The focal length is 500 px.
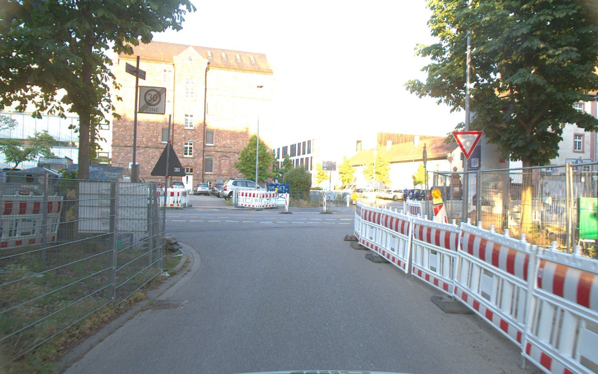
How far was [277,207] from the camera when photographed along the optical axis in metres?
36.4

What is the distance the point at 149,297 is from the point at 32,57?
13.5 feet

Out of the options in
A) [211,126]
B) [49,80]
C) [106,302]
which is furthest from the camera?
[211,126]

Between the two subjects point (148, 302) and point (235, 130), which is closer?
point (148, 302)

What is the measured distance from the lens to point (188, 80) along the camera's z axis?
70.1 m

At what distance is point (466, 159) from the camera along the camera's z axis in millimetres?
15918

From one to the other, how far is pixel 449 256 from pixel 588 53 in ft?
26.4

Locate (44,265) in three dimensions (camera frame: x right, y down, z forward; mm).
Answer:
(-4278, 1281, 8288)

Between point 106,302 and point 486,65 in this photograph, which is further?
point 486,65

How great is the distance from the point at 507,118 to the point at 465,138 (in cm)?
115

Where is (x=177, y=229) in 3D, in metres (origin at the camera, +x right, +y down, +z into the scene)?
(-4.38, 1.49, 17.38)

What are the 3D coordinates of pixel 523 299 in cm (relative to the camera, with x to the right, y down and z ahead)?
(221, 111, 508)

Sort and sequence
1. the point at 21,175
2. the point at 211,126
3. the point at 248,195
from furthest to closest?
the point at 211,126, the point at 248,195, the point at 21,175

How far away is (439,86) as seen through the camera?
14.6 meters

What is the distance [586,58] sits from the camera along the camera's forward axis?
12.9 m

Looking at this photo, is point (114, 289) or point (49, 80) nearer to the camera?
point (114, 289)

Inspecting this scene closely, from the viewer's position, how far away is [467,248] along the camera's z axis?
6.68 m

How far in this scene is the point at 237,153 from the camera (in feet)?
239

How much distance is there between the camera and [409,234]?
30.6 ft

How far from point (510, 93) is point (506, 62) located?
202 centimetres

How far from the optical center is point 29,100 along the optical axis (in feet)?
32.4

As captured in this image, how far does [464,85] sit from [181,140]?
59.1 metres

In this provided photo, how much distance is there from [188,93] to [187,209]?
4233cm
